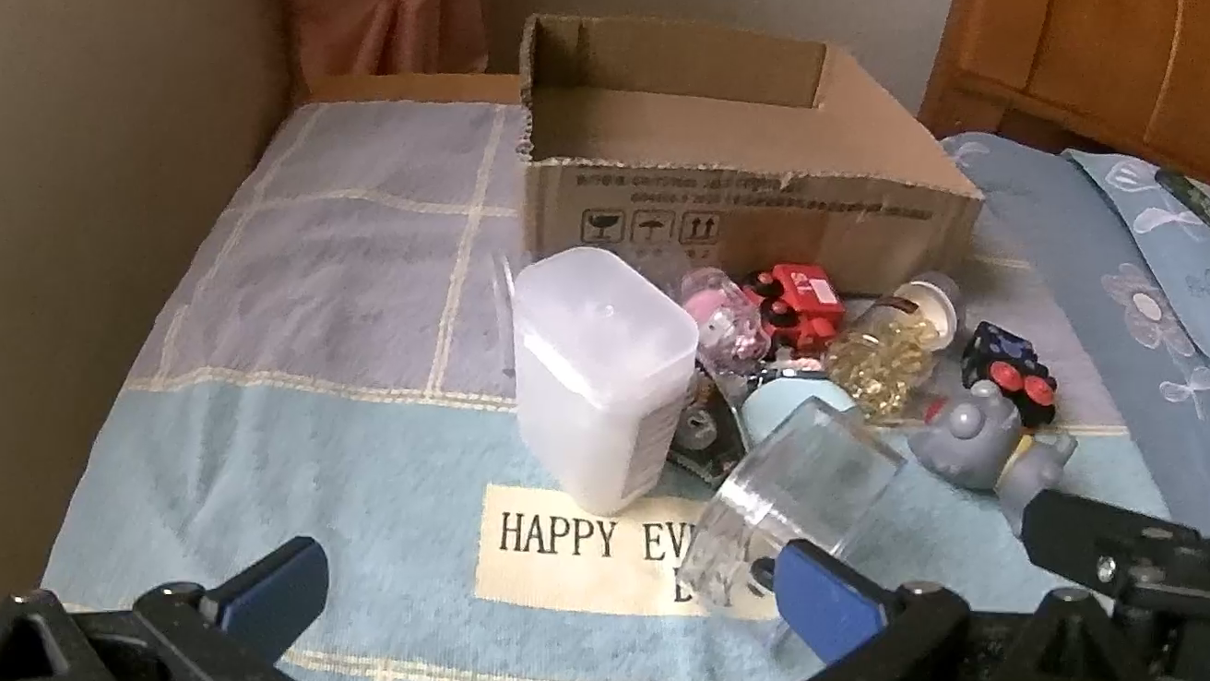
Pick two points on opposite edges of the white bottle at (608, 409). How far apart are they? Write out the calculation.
Physical size ~ 9.8 cm
Edges: (602, 250), (613, 511)
Size in the image = sqrt((613 - 602)**2 + (511 - 250)**2) = 261 px
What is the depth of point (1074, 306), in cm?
55.4
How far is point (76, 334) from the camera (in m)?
0.508
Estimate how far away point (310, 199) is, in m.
0.399
